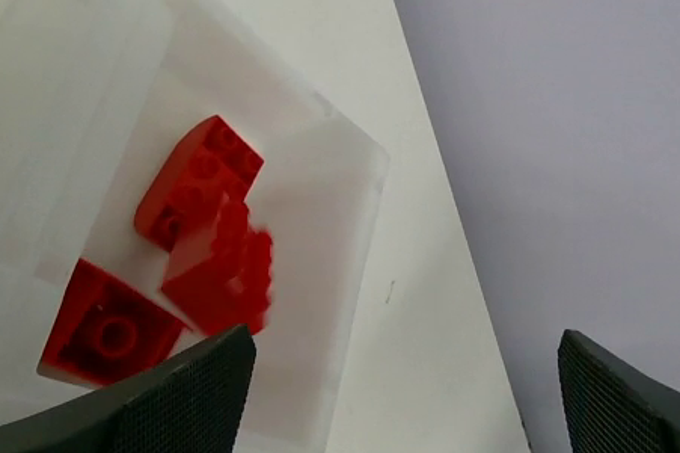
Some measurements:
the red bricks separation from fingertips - 0.100 m
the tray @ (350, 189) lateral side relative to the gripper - left
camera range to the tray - 0.263 m
